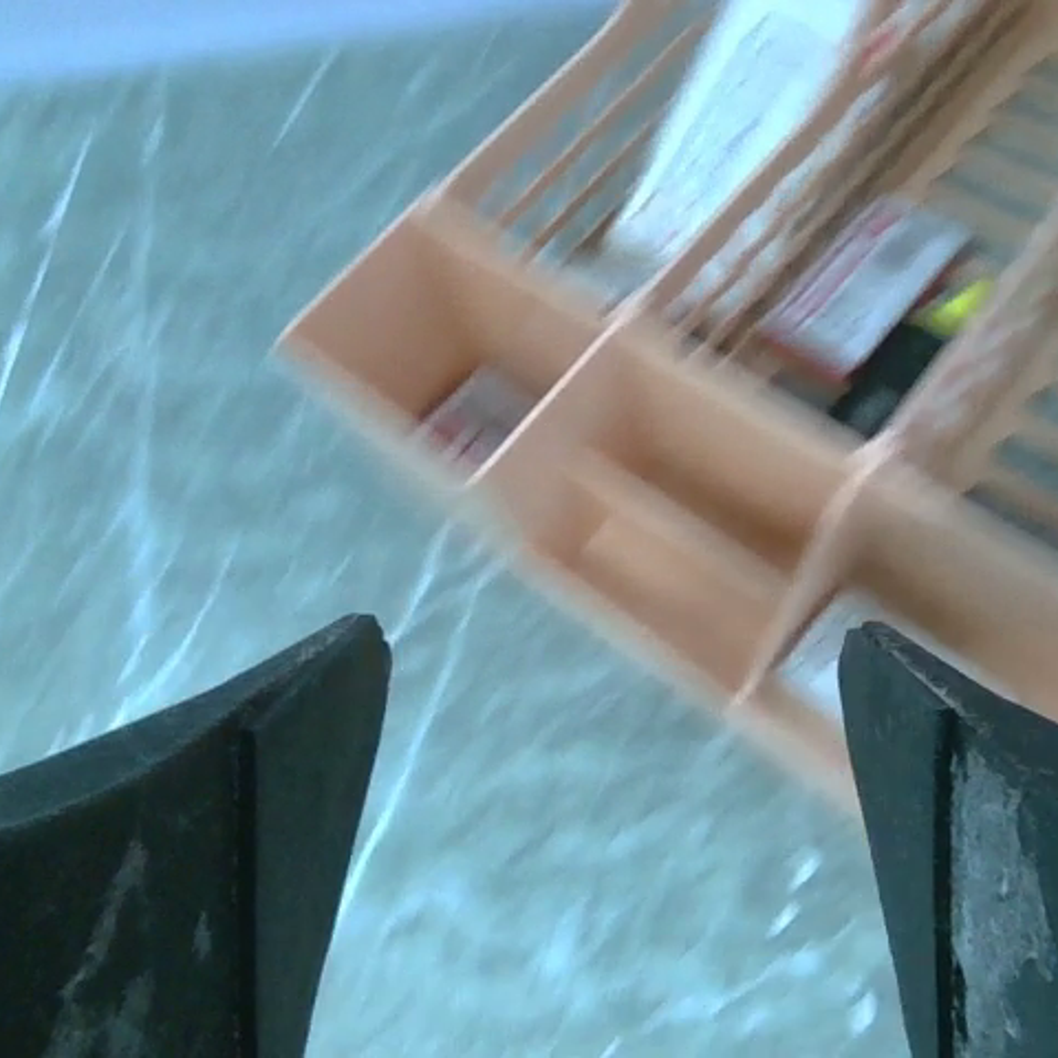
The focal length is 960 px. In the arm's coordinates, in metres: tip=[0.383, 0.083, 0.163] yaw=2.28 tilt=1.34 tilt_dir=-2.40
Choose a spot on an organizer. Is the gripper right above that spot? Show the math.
Organizer: pixel (940, 111)
Where the gripper would land: (703, 818)
Error right in the image ≈ 0.098 m
Error up in the image ≈ 0.252 m
Image right, in the arm's axes = (cos(yaw), sin(yaw)) = (cos(2.28), sin(2.28)) = (-0.651, 0.759)
Image up, in the arm's axes = (-sin(yaw), cos(yaw)) = (-0.759, -0.651)
Move = error right × image right + error up × image up = 0.098 × (-0.651, 0.759) + 0.252 × (-0.759, -0.651) = (-0.255, -0.090) m
Goal = tip + move = (0.383, 0.083) + (-0.255, -0.090) = (0.128, -0.007) m
Distance to move = √((-0.255)² + (-0.090)²) = 0.270 m
Lined up (within 0.02 m)? 0.270 ≥ 0.02, so no
